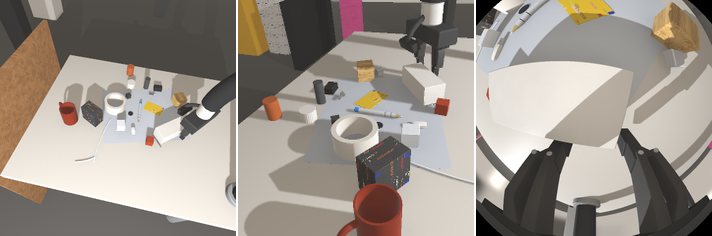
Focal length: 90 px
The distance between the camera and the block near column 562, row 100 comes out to 55mm.
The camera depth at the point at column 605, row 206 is 245mm.
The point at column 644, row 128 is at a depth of 119mm.
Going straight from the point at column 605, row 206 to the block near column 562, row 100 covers 410mm.
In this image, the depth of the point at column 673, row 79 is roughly 92mm.
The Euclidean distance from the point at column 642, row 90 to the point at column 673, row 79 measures 60mm.
